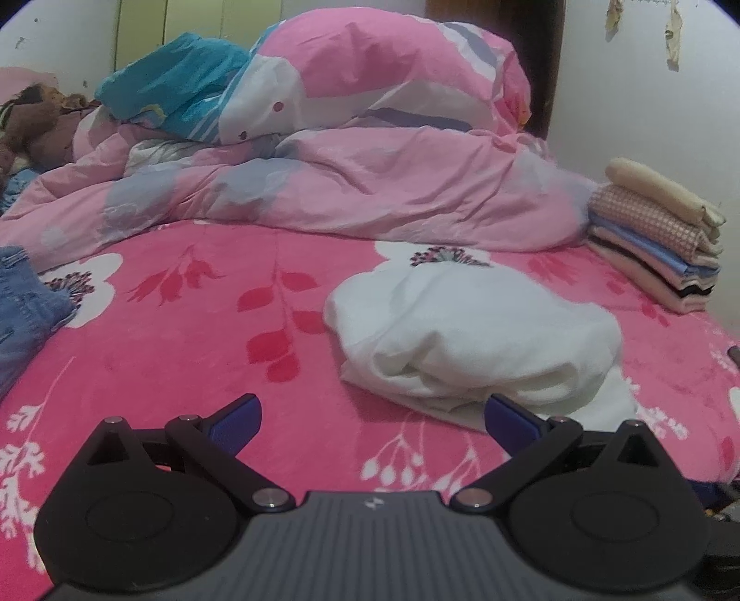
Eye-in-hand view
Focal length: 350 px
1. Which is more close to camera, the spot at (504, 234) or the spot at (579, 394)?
Weighing the spot at (504, 234) against the spot at (579, 394) for camera distance, the nearer is the spot at (579, 394).
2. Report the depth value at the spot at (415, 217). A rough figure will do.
From where the picture was taken, the spot at (415, 217) is about 553 mm away.
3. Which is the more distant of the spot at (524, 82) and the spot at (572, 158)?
Depth comparison of the spot at (524, 82) and the spot at (572, 158): the farther is the spot at (572, 158).
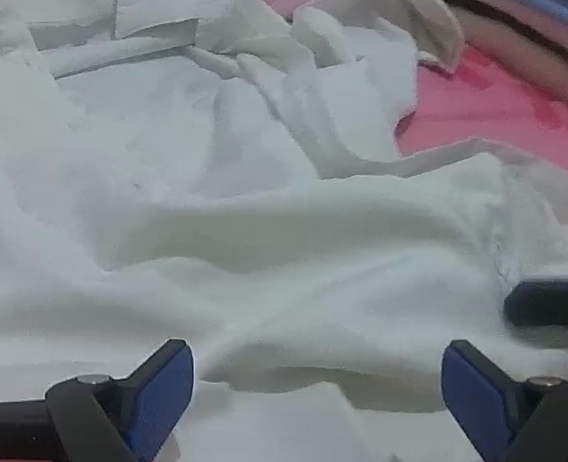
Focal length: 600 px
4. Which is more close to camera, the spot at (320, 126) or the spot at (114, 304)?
Weighing the spot at (320, 126) against the spot at (114, 304) for camera distance, the nearer is the spot at (114, 304).
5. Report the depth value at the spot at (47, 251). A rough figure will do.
From where the picture was taken, the spot at (47, 251) is about 212 mm away.
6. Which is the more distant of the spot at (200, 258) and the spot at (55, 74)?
Depth comparison of the spot at (200, 258) and the spot at (55, 74): the farther is the spot at (55, 74).
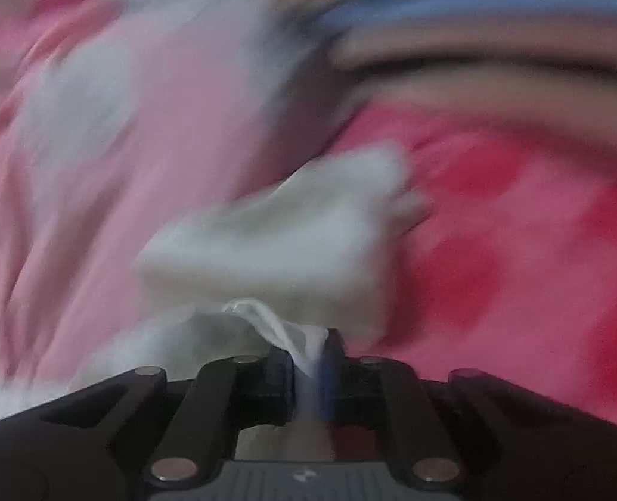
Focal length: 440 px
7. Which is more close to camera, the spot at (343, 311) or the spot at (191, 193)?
Weighing the spot at (343, 311) against the spot at (191, 193) for camera distance, the nearer is the spot at (343, 311).
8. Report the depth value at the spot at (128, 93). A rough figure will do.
From where the picture was taken, the spot at (128, 93) is about 236 mm away.
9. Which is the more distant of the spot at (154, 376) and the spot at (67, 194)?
Depth comparison of the spot at (154, 376) and the spot at (67, 194): the farther is the spot at (67, 194).
